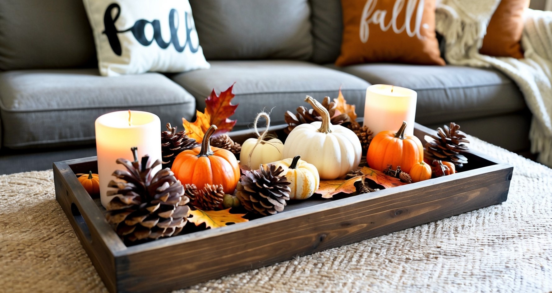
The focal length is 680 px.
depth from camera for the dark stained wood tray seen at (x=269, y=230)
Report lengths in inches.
32.7
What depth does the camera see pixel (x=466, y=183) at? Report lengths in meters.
0.987
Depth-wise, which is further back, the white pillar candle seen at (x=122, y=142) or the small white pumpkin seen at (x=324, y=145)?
small white pumpkin
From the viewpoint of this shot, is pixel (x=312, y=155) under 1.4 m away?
Yep.
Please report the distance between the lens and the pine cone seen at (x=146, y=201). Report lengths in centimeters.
80.4
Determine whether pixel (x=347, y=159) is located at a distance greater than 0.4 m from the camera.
Yep.
